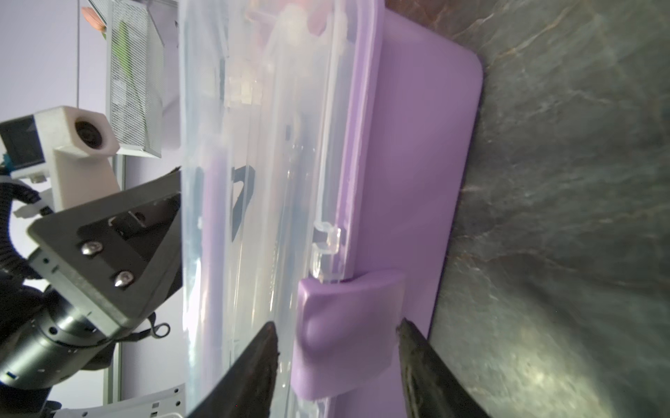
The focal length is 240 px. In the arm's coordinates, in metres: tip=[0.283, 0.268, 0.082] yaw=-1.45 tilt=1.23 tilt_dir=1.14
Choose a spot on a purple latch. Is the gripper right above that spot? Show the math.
Purple latch: pixel (344, 301)
Spot straight below the gripper: (340, 337)
Gap right in the image ≈ 0.007 m
Gap up in the image ≈ 0.016 m
Image right, in the arm's axes = (cos(yaw), sin(yaw)) = (cos(-1.45), sin(-1.45)) = (0.121, -0.993)
Image up, in the arm's axes = (-sin(yaw), cos(yaw)) = (0.993, 0.121)
Move = gap right × image right + gap up × image up = 0.007 × (0.121, -0.993) + 0.016 × (0.993, 0.121) = (0.017, -0.005) m
Target = tip + move = (0.283, 0.268) + (0.017, -0.005) = (0.300, 0.263) m
Length of the move = √(0.017² + (-0.005)²) = 0.018 m
Lined up (within 0.02 m)? 0.018 < 0.02, so yes
